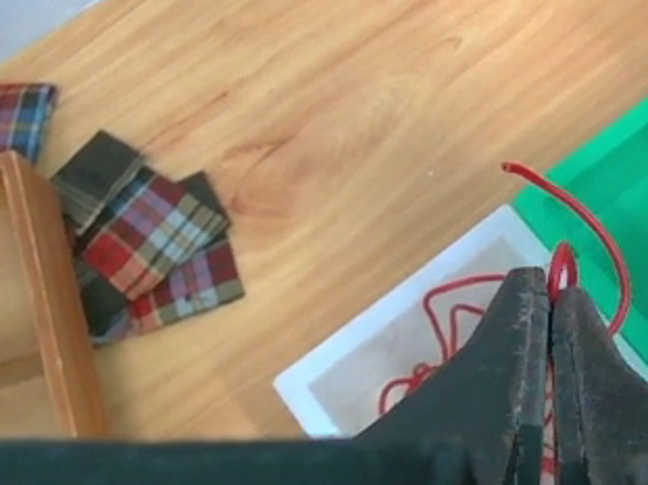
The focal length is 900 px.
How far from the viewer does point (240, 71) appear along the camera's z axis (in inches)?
20.21

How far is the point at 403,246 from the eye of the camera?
1.520 feet

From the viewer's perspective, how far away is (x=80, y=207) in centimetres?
48.7

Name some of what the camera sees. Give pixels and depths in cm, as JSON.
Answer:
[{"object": "plaid cloth", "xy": [146, 234], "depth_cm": 47.9}]

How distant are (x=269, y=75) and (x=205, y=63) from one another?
0.037 metres

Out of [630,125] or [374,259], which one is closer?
[630,125]

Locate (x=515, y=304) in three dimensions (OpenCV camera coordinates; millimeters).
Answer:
(27, 9, 127)

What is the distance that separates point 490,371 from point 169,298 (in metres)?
0.384

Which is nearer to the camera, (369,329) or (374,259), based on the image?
(369,329)

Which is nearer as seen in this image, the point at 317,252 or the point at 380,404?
the point at 380,404

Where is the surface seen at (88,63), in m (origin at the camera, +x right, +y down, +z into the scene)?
(-0.124, -0.099, 0.534)

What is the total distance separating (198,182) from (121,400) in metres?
0.113

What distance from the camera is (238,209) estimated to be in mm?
489

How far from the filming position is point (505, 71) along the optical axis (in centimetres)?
48.1

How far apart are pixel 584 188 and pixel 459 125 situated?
0.337 ft

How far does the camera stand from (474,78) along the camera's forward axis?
0.484 metres

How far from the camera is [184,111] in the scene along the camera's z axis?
1.683 ft

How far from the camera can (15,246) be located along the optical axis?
0.471 meters
